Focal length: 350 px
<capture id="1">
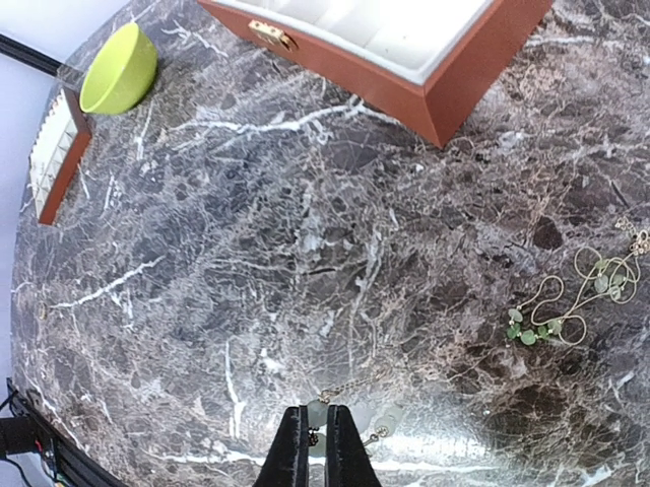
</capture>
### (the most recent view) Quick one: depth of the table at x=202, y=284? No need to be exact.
about 0.25 metres

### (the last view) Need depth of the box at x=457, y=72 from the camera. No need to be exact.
about 0.14 metres

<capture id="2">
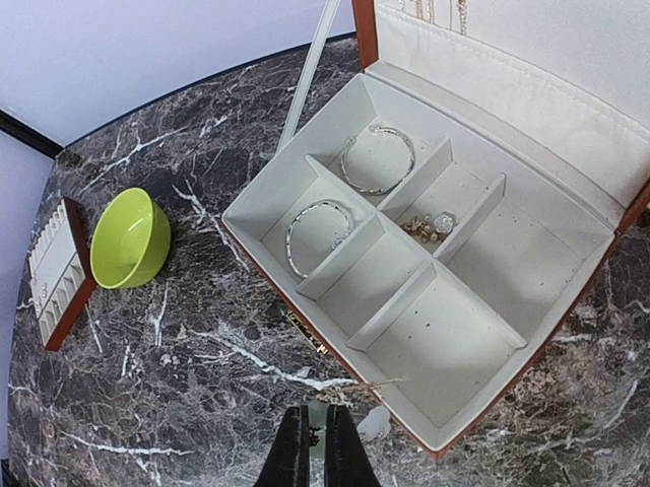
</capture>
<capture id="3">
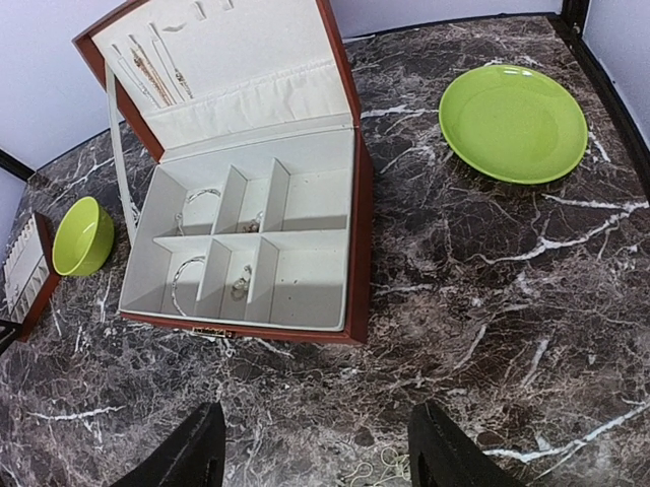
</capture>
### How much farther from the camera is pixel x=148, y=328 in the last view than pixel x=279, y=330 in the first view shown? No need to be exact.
0.14 metres

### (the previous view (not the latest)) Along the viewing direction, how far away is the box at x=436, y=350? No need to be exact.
about 0.23 metres

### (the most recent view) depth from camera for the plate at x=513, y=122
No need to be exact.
about 0.29 metres

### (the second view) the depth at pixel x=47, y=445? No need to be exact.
about 0.37 metres

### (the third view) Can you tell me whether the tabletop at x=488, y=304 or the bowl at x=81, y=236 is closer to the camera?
the tabletop

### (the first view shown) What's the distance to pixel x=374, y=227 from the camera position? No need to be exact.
about 0.19 metres

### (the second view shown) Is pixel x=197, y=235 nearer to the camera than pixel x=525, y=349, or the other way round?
pixel x=525, y=349

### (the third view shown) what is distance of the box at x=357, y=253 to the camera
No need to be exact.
about 0.25 metres

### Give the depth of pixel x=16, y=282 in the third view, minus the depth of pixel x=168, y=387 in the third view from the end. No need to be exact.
0.22 metres

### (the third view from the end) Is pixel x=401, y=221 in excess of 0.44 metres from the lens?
no

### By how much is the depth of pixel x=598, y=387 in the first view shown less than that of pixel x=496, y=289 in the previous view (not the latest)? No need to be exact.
0.10 metres

